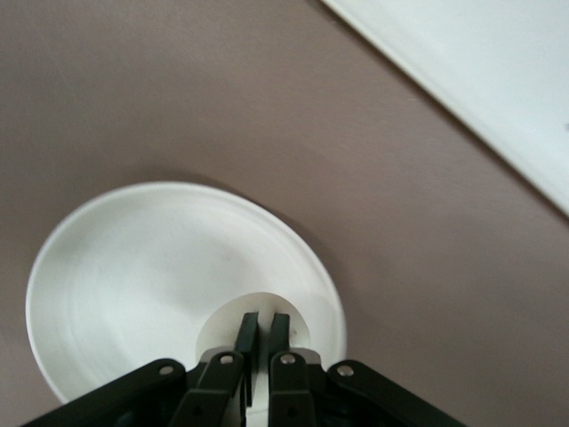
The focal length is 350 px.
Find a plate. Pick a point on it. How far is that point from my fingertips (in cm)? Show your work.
Where the fingertips would meet: pixel (265, 347), depth ≈ 16.4 cm
Plate: pixel (155, 262), depth ≈ 22.2 cm
Ahead = object depth − fingertip depth = 22.2 − 16.4 = 5.8 cm
Right of the fingertips ≈ -7.5 cm
Down from the fingertips ≈ -3.3 cm
Straight-line distance = √(ahead² + right² + down²) = √(5.8² + (-7.5)² + (-3.3)²) = 10.0 cm
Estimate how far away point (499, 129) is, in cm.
19.8
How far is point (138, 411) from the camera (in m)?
0.097
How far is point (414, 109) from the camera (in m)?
0.198
